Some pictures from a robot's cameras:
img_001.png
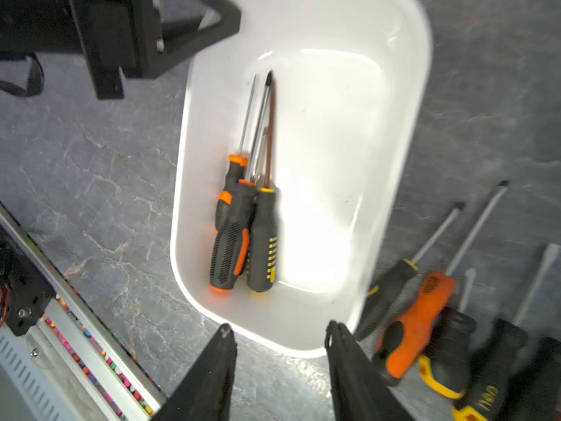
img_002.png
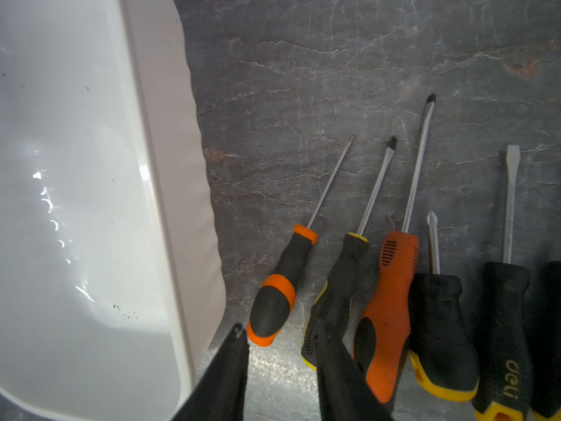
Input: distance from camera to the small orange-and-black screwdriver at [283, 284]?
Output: Roughly 156 millimetres.
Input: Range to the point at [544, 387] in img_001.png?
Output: Roughly 184 millimetres.
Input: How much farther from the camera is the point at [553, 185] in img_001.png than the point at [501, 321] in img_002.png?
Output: 73 millimetres.
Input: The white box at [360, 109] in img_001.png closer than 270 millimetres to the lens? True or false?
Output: True.
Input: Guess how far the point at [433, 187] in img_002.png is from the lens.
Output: Roughly 168 millimetres.
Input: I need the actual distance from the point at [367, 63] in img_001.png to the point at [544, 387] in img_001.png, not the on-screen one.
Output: Roughly 273 millimetres.
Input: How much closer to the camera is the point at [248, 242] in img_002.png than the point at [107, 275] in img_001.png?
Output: 110 millimetres.
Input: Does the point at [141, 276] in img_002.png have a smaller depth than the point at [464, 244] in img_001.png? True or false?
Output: True.
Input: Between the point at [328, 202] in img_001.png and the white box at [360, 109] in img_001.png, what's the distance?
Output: Roughly 81 millimetres.
